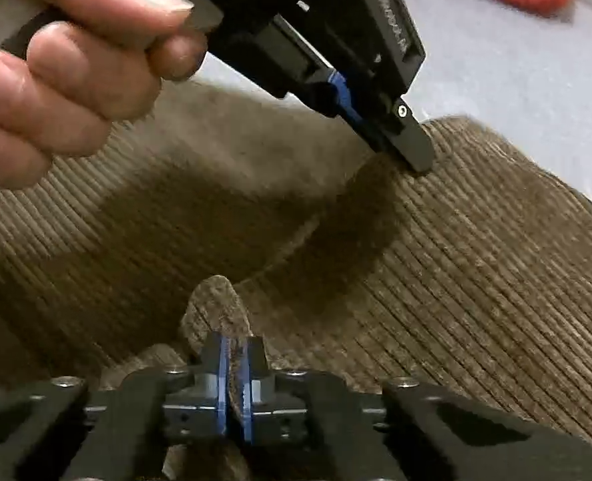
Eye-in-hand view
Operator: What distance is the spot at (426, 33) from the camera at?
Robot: 57.0 centimetres
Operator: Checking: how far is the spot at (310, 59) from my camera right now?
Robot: 20.1 centimetres
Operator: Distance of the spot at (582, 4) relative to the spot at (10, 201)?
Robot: 111.2 centimetres
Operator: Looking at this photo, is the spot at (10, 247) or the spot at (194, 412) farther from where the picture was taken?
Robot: the spot at (10, 247)
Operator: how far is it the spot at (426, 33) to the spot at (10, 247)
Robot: 52.9 centimetres
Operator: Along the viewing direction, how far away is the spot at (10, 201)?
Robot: 27.2 centimetres
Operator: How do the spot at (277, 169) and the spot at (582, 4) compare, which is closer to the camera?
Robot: the spot at (277, 169)
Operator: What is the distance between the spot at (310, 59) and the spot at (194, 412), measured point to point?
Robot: 15.9 centimetres
